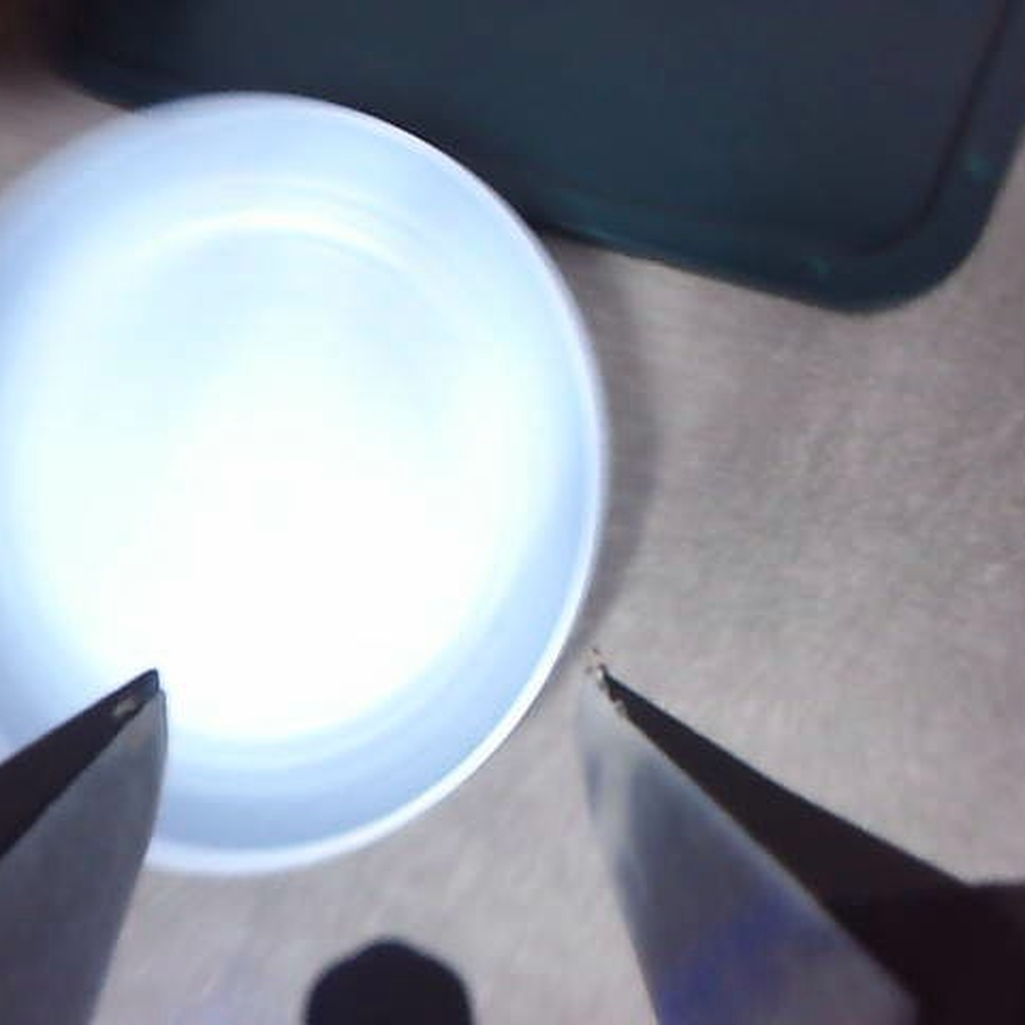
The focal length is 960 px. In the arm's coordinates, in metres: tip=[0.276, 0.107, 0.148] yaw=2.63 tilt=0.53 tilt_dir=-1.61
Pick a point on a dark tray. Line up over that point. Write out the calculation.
Dark tray: pixel (799, 148)
Spot straight below the gripper: (500, 675)
Offset right in the picture ~ 0.073 m
Offset up in the picture ~ 0.132 m
Picture right, in the arm's axes = (cos(yaw), sin(yaw)) = (cos(2.63), sin(2.63)) = (-0.872, 0.490)
Picture up, in the arm's axes = (-sin(yaw), cos(yaw)) = (-0.490, -0.872)
Move = offset right * picture right + offset up * picture up = 0.073 * (-0.872, 0.490) + 0.132 * (-0.490, -0.872) = (-0.128, -0.079) m
New position = tip + move = (0.276, 0.107) + (-0.128, -0.079) = (0.148, 0.028) m
Length of the move = sqrt((-0.128)**2 + (-0.079)**2) = 0.150 m
Lined up before the move (within 0.02 m)? 0.150 >= 0.02, so no
